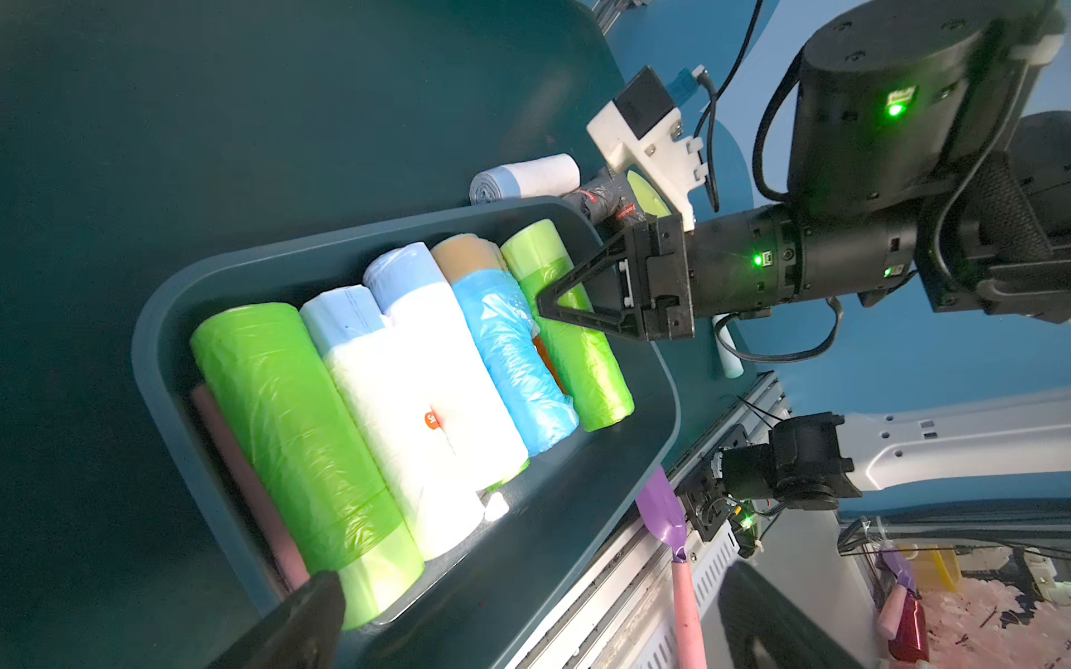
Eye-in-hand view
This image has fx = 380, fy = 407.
Determine the length of the green roll at (254, 352).
14.2cm.
